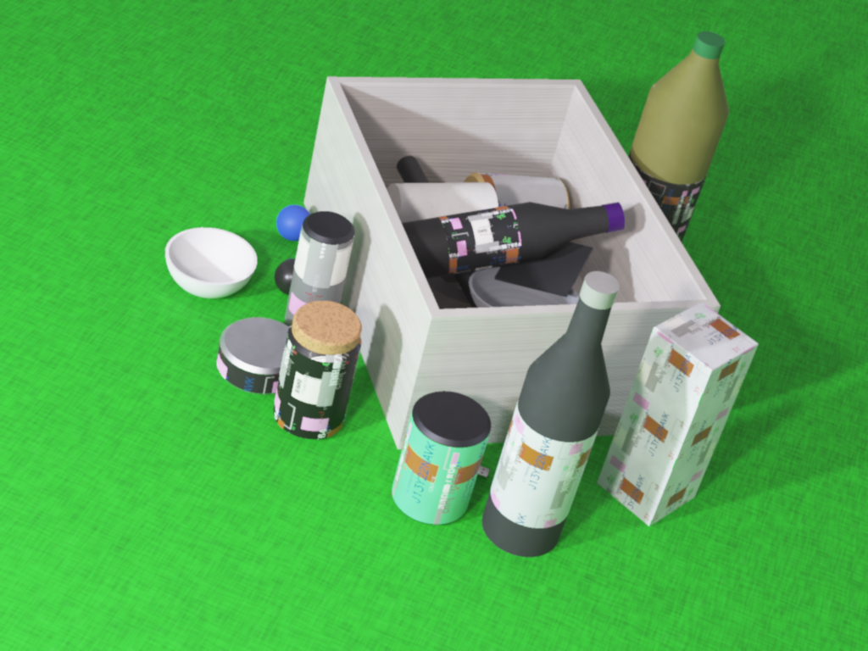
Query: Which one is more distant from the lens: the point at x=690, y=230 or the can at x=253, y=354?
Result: point at x=690, y=230
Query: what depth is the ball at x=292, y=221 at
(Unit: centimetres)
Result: 188
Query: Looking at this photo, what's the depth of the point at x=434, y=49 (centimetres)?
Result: 229
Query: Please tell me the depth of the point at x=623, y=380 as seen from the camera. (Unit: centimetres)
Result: 172
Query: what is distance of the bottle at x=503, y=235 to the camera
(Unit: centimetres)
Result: 174
